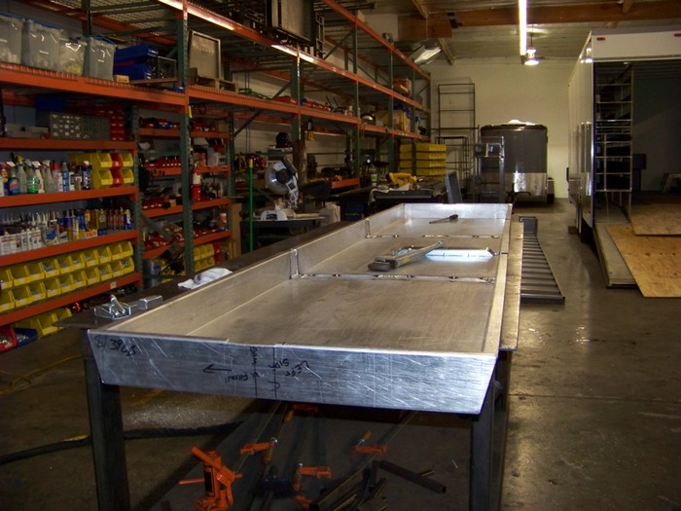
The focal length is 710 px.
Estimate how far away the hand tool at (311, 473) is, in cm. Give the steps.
Edge pixels: (292, 485), (331, 470)
Real span across the line of sight ≈ 18.9 cm
Span in pixels = √((331 − 292)² + (485 − 470)²) = 42 px
Distance = focal length × real span / span in pixels = 710 × 18.9 / 42 = 319.5 cm
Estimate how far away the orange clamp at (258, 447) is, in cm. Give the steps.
Edge pixels: (240, 451), (277, 442)
Real span across the line of sight ≈ 19.2 cm
Span in pixels = √((277 − 240)² + (451 − 442)²) = 38 px
Distance = focal length × real span / span in pixels = 710 × 19.2 / 38 = 358.7 cm
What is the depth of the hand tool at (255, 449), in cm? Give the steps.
Edge pixels: (240, 450), (273, 450)
Real span across the line of sight ≈ 16.5 cm
Span in pixels = 273 − 240 = 33 px
Distance = focal length × real span / span in pixels = 710 × 16.5 / 33 = 355.0 cm
